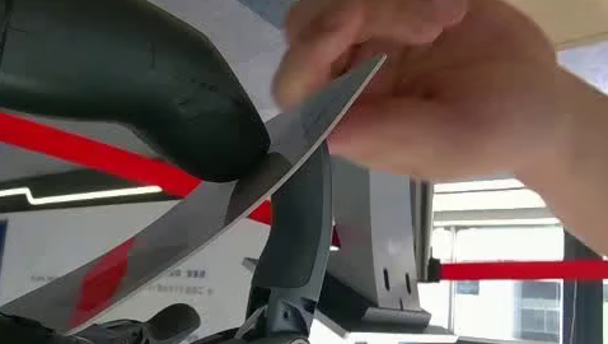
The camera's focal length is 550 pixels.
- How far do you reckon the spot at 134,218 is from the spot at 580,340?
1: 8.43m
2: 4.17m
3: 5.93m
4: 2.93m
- 4
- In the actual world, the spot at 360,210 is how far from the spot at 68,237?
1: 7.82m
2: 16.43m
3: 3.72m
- 3
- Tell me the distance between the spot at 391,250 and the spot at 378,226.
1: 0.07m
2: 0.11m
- 1
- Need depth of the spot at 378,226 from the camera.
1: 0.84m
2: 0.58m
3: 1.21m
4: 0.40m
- 3
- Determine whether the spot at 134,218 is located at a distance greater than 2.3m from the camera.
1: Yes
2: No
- 1
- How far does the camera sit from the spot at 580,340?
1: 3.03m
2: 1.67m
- 1
